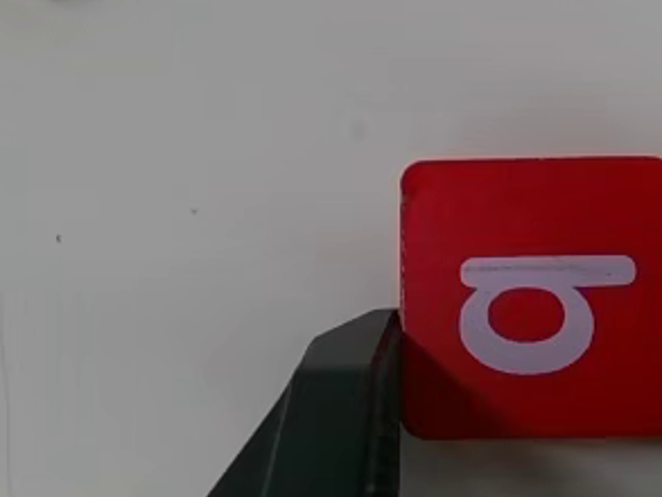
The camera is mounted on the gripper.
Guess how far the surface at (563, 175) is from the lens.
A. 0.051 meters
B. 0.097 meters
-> B
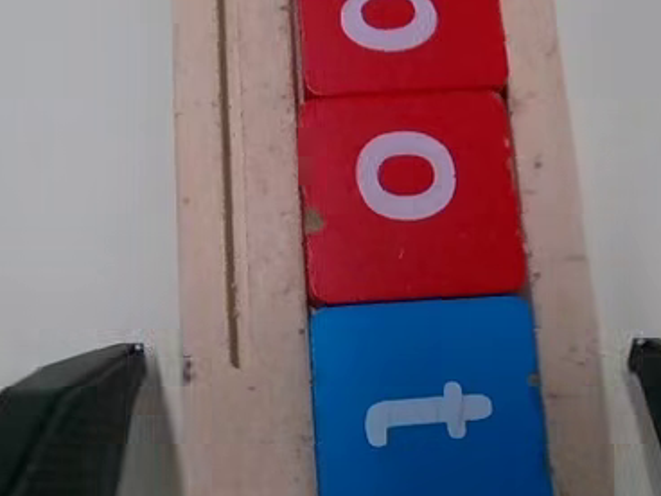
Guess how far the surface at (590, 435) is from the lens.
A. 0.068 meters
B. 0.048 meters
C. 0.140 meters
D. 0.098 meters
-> D
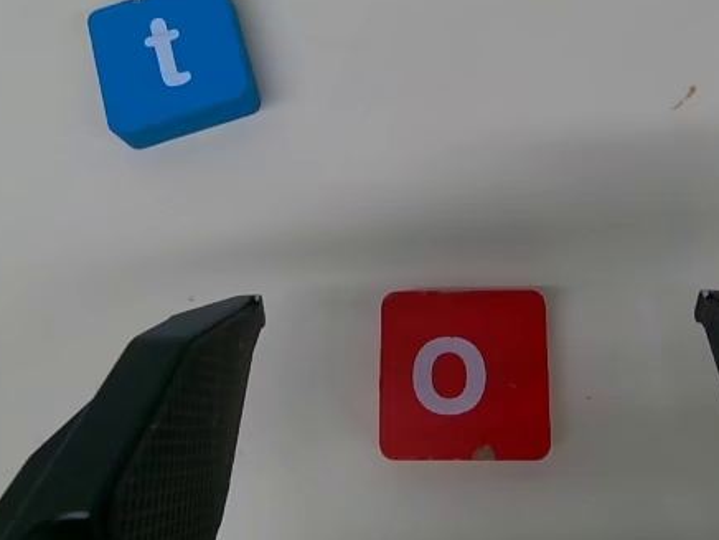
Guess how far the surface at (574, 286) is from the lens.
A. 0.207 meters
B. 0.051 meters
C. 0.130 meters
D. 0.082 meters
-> C
